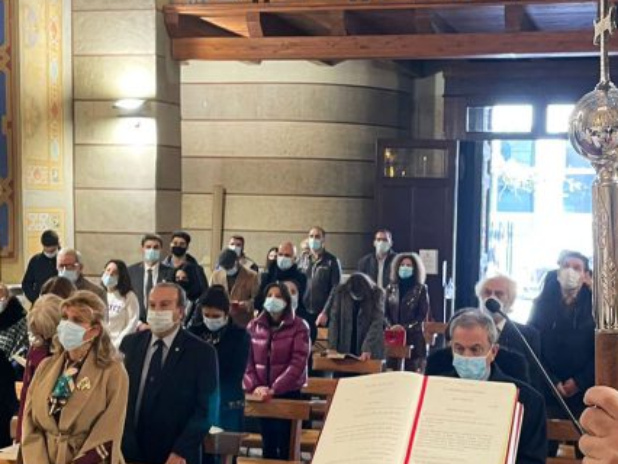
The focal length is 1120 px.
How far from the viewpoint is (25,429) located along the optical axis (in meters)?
4.93

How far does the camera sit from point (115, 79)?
12.8 metres

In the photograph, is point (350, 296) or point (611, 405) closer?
point (611, 405)

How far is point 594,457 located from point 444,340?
952cm

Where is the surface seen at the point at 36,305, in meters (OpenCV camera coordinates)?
(-1.25, 0.34, 5.25)

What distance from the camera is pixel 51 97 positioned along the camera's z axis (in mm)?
12841

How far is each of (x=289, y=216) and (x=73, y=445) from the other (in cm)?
1186

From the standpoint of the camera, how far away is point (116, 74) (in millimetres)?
12831

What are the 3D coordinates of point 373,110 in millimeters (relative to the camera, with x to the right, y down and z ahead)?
(992, -1829, 17239)

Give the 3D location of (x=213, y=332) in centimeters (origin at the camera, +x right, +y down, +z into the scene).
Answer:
(-61, 65, 722)

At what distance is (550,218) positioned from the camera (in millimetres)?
17320

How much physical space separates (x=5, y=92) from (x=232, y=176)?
511 cm

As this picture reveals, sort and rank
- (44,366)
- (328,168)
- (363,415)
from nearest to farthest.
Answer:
(363,415) < (44,366) < (328,168)

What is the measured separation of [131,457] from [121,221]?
7.25 meters

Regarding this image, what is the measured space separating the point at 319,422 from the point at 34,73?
5770mm

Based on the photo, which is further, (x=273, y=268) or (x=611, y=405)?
(x=273, y=268)

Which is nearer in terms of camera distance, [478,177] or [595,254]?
[595,254]

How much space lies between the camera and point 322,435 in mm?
2575

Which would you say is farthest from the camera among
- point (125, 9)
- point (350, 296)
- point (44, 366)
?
point (125, 9)

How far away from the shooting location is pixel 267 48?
12507 mm

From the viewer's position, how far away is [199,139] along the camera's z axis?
17.2 m

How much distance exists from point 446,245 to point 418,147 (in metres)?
1.54

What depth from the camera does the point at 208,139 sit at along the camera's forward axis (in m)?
17.1
